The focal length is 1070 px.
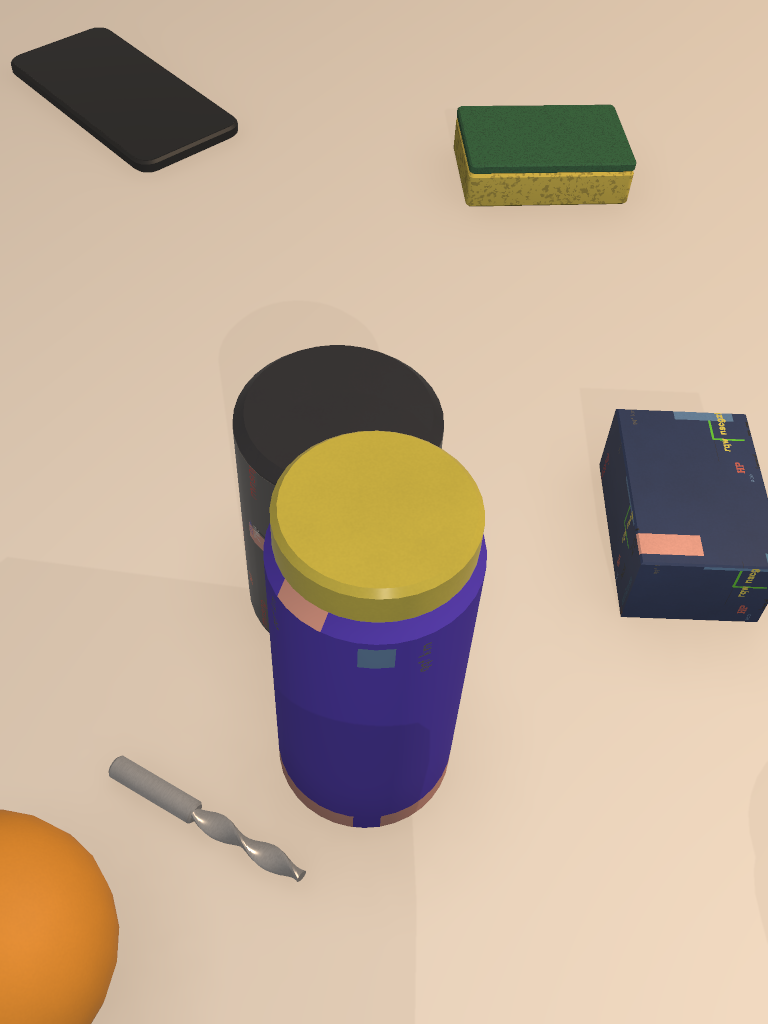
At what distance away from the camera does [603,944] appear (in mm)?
370

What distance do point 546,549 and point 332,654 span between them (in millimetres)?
200

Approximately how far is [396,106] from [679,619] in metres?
0.409

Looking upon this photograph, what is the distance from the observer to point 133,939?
1.197ft

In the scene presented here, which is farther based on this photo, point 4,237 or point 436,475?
point 4,237

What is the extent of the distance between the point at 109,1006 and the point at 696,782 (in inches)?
8.86

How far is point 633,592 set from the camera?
0.440 metres

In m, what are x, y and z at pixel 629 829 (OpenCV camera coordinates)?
(0.091, 0.117, 0.396)

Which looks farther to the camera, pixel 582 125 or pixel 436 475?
pixel 582 125

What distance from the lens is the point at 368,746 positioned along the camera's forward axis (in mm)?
336

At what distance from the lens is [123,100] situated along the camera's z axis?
0.674m

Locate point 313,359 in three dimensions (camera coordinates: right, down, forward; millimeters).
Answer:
(-25, -55, 387)

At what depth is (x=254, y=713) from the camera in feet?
1.378

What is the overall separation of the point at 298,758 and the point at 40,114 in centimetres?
49.3

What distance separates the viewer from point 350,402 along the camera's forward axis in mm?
375

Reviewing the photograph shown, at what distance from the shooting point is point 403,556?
283 mm

